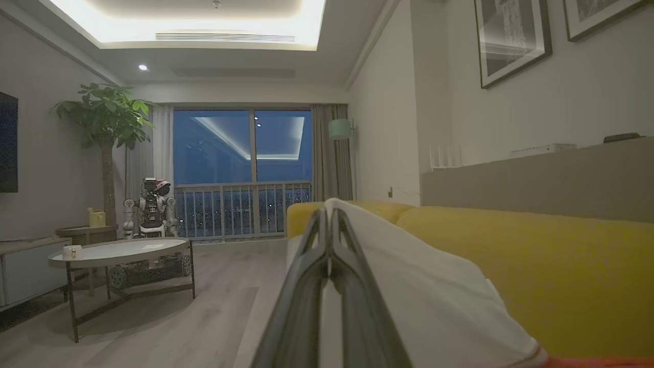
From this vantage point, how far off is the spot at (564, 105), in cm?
Approximately 102.3 cm.
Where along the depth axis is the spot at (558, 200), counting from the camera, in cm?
Approximately 82.1 cm.
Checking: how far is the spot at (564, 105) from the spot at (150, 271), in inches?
Approximately 120.2 in.
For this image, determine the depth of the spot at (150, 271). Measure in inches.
Approximately 86.9 in.
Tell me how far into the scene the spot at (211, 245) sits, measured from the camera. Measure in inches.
Approximately 138.1 in.
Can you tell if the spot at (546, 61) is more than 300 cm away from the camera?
No.
